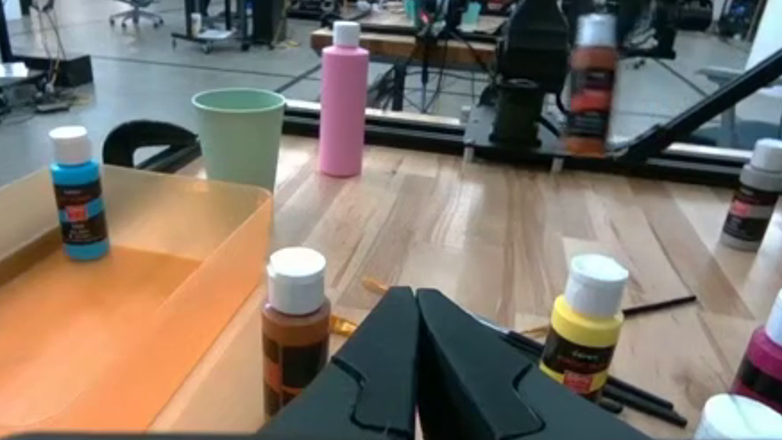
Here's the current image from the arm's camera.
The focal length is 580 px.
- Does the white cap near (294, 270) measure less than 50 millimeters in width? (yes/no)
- yes
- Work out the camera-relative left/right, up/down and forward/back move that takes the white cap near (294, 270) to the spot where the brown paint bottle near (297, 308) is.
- 1 millimeter to the right; 17 millimeters down; 4 millimeters forward
